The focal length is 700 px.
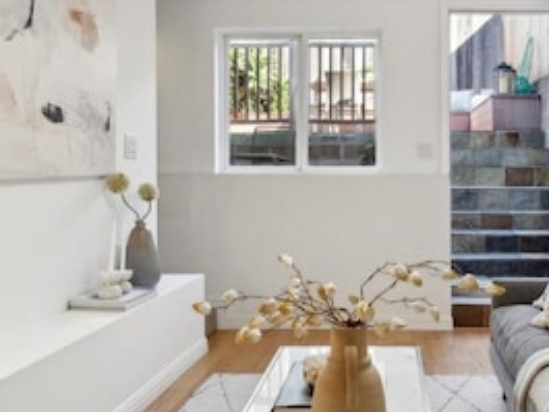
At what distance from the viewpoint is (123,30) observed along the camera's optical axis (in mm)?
3990

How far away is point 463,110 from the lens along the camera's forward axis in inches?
317

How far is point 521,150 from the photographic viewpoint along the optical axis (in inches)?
248

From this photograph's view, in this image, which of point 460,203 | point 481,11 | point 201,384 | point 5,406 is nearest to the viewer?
point 5,406

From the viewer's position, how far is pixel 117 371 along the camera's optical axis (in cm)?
312

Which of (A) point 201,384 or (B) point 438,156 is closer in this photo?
(A) point 201,384

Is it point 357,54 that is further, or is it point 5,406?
point 357,54

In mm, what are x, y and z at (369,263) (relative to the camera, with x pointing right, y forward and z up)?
(708, 5049, -427)

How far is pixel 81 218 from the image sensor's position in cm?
344

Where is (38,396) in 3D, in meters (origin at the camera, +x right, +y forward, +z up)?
(-0.78, 2.44, -0.64)

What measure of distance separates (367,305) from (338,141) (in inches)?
152

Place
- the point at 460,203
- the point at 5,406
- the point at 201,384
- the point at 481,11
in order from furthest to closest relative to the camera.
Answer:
the point at 460,203, the point at 481,11, the point at 201,384, the point at 5,406

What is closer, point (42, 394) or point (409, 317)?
point (42, 394)

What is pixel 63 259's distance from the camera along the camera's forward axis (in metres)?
3.27

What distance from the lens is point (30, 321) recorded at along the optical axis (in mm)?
2978

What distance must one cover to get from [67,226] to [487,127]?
4938 millimetres

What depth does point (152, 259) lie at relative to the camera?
3.75 m

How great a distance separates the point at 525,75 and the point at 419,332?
377cm

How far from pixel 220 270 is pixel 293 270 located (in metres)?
3.44

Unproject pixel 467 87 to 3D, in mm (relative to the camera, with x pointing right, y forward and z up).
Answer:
(2594, 9153, 1582)

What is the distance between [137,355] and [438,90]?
288 cm

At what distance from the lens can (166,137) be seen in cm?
539

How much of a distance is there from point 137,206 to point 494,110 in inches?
162
